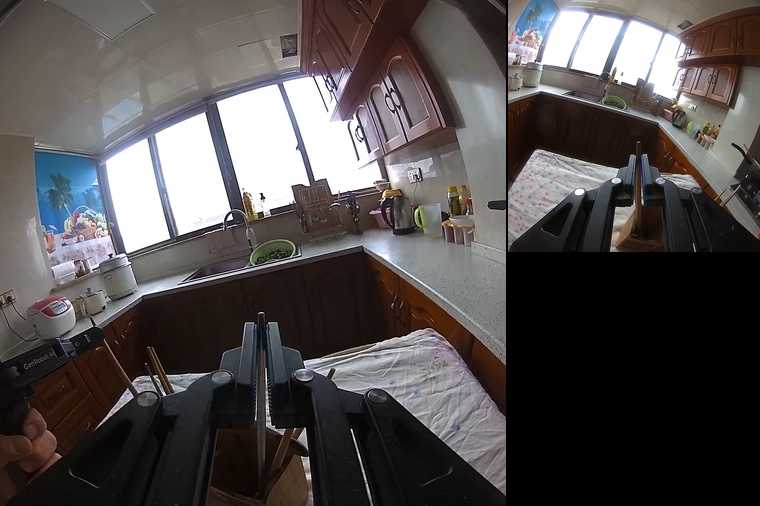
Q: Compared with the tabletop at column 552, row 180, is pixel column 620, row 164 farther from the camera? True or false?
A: true
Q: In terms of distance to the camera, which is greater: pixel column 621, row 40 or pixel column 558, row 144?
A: pixel column 621, row 40
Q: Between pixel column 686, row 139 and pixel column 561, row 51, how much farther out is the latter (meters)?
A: about 0.37 meters
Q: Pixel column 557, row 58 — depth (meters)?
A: about 1.48 meters
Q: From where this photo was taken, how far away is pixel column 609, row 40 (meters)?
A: about 1.55 meters
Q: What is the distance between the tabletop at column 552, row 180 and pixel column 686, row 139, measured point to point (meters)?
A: about 1.11 meters
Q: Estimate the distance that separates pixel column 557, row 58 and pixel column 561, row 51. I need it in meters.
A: about 0.14 meters
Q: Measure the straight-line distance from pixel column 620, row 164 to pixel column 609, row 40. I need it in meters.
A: about 1.91 meters
